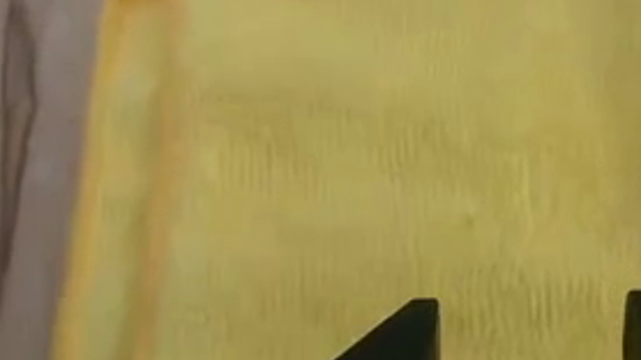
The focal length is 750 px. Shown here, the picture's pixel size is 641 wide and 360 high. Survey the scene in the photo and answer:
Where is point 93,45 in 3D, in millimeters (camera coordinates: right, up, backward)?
(-59, 36, -214)

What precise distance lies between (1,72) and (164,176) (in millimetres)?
67

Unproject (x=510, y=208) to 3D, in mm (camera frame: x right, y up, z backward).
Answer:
(40, -6, -152)

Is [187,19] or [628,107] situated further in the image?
[187,19]

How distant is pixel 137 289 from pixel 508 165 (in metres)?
0.082

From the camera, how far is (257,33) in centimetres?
19.3

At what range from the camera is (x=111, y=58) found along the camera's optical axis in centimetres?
20.5

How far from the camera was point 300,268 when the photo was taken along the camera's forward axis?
15.5 cm

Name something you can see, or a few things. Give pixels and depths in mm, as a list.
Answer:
- yellow cloth (464, 174): 159 mm

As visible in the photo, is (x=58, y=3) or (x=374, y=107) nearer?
(x=374, y=107)

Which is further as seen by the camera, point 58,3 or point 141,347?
point 58,3

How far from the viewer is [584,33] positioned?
6.90 inches

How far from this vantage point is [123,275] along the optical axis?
6.53 inches

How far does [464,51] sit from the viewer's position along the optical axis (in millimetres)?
180

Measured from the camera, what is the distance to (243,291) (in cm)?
15.4

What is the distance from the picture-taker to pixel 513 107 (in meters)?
0.167

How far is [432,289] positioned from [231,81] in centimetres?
7.3

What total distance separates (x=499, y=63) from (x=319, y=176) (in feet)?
0.169
